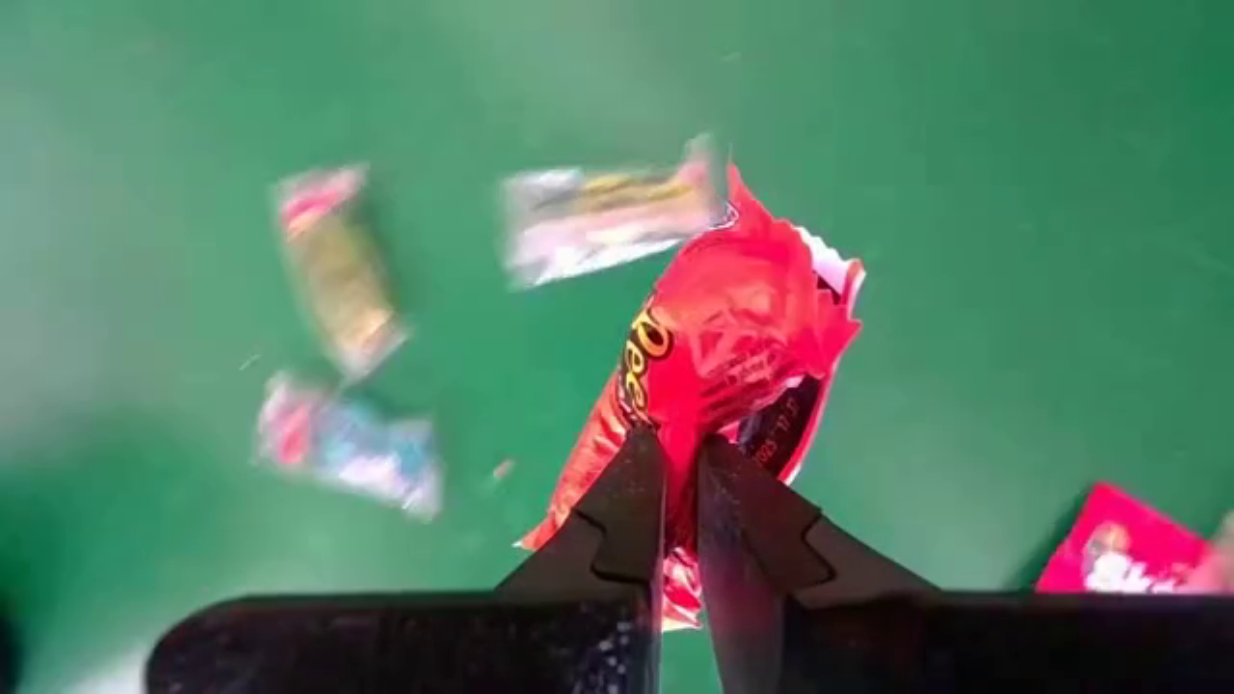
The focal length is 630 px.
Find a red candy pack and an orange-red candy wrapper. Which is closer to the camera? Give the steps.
Red candy pack: at (1128, 552), depth: about 21.8 cm
Orange-red candy wrapper: at (743, 328), depth: about 9.8 cm
Compare the depths: 9.8 < 21.8
Answer: orange-red candy wrapper
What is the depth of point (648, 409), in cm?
10.2
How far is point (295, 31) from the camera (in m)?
0.212
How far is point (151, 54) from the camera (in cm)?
21.7
